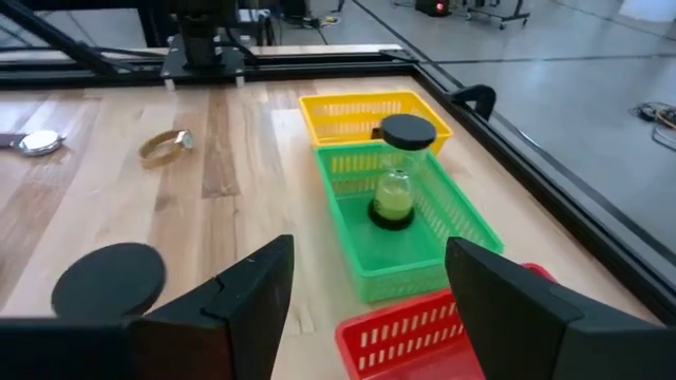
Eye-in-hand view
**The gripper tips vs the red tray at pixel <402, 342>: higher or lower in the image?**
higher

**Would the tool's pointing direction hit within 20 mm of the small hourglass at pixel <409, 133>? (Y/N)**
N

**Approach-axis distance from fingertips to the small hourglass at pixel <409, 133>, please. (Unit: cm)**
17.9

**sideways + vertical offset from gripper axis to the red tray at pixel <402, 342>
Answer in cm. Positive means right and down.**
3.2, 11.4

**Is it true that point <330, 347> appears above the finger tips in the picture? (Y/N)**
N

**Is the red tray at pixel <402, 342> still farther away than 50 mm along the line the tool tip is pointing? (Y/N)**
Y

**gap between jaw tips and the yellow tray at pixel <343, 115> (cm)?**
34.8

